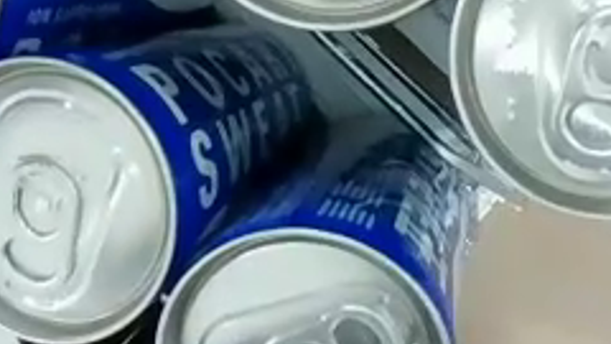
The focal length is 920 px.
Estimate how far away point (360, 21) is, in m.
0.141
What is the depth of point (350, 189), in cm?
18.9
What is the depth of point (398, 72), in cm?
27.3
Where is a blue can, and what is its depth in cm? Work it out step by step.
Pixel: (306, 337)
Endpoints: (173, 294), (453, 330)
Size in the image = sqrt((453 - 173)**2 + (330 - 294)**2) = 282 px
Real size ~ 4.8 cm
Distance from the camera = focal length * real size / size in the image = 920 * 4.8 / 282 = 15.7 cm
